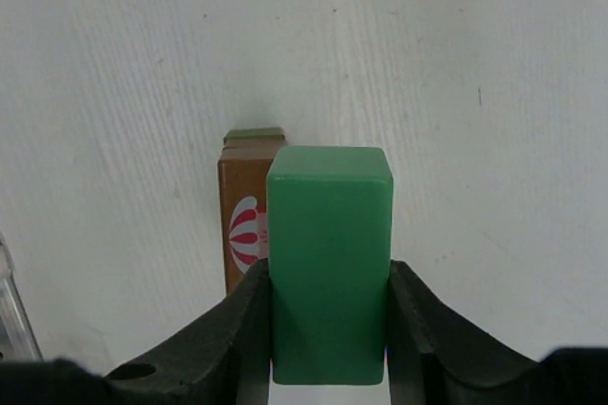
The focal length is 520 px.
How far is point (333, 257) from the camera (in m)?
0.12
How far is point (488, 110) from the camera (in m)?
0.29
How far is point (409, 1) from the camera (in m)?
0.27
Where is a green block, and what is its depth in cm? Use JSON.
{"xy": [330, 195], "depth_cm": 11.9}
